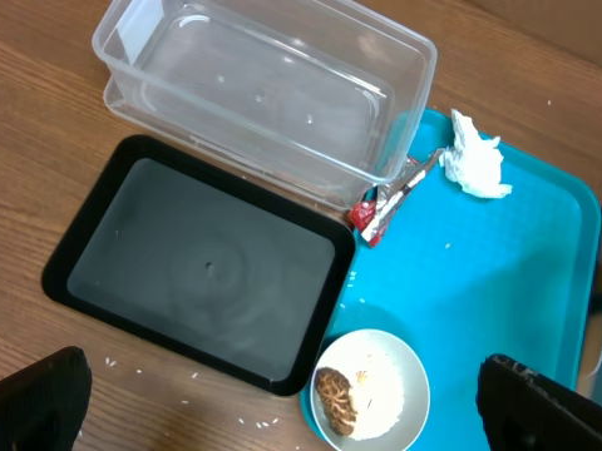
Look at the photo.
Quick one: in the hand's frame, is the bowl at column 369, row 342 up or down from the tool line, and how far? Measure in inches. 9.1 down
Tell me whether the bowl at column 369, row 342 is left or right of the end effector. right
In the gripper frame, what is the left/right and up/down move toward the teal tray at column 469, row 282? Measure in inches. 8.7 to the right and 7.9 down
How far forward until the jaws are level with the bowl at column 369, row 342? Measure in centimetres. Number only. 26.7
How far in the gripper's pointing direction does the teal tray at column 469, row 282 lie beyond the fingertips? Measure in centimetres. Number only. 33.7
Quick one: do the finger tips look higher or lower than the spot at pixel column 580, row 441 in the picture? higher
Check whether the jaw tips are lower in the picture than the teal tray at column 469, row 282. yes
